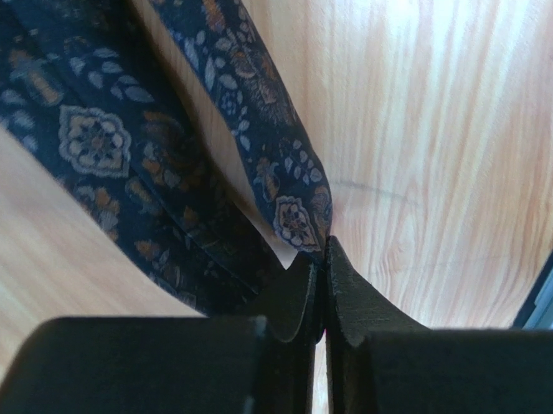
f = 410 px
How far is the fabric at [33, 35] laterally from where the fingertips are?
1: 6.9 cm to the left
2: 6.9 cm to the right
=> 1: 6.9 cm to the left
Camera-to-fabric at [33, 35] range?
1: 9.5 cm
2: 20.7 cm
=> 1: 9.5 cm
